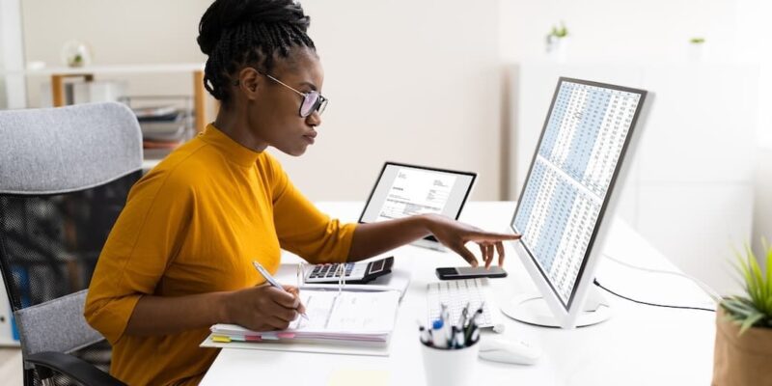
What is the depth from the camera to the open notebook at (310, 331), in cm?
117.8
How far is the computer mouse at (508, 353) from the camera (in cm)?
111.9
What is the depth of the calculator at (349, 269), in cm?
156.2
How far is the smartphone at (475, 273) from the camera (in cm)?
157.3
